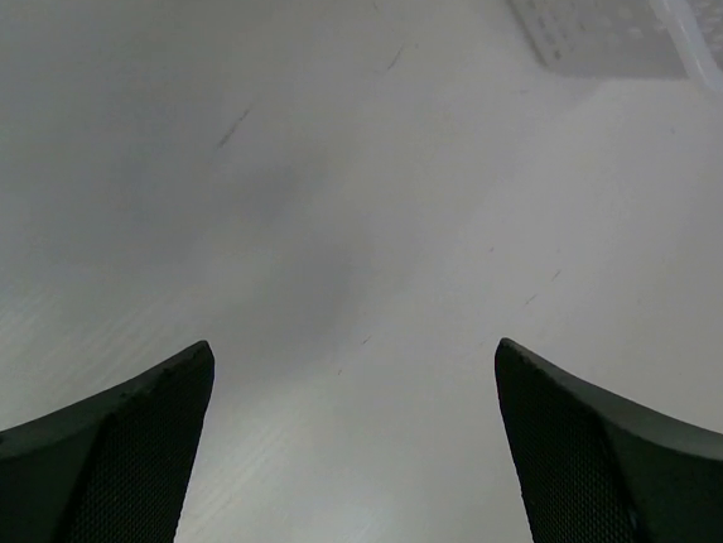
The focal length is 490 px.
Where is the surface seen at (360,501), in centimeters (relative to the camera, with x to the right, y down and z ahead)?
(-0.1, 12.4, 26.0)

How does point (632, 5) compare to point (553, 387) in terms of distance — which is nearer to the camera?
point (553, 387)

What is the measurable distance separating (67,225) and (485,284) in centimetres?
21.3

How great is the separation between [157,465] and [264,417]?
0.134 metres

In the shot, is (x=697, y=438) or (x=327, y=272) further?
(x=327, y=272)

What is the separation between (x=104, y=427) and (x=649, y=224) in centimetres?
37.0

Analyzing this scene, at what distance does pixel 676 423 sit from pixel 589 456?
0.59 inches

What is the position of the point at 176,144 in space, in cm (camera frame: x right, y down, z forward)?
(-7.9, -5.4, 21.1)

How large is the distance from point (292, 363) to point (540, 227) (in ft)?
0.570

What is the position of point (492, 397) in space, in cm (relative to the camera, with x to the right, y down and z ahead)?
(8.0, 7.6, 29.7)

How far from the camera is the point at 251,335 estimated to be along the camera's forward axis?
230 mm

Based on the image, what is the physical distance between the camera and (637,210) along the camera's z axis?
344 millimetres

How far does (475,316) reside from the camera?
28.7 centimetres

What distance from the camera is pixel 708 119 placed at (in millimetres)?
373

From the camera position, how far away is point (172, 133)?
210mm

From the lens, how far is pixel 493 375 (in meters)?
0.296

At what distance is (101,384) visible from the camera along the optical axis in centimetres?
20.3

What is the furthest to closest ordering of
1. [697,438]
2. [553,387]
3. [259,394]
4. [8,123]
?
1. [259,394]
2. [8,123]
3. [553,387]
4. [697,438]

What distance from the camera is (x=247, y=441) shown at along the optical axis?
23.2 centimetres

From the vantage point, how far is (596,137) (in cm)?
32.2

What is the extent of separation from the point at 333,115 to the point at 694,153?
29.0cm

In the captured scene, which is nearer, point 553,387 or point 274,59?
point 553,387

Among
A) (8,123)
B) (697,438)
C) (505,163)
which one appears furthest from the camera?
(505,163)
